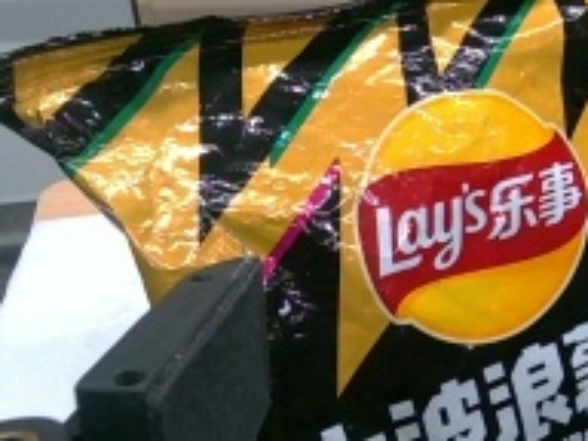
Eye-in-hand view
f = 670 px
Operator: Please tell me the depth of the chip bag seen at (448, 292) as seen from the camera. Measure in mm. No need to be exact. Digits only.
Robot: 140
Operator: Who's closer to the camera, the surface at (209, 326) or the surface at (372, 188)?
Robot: surface at (209, 326)
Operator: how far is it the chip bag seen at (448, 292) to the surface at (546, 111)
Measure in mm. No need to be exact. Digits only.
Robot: 50
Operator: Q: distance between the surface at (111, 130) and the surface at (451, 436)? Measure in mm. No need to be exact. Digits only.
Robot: 93
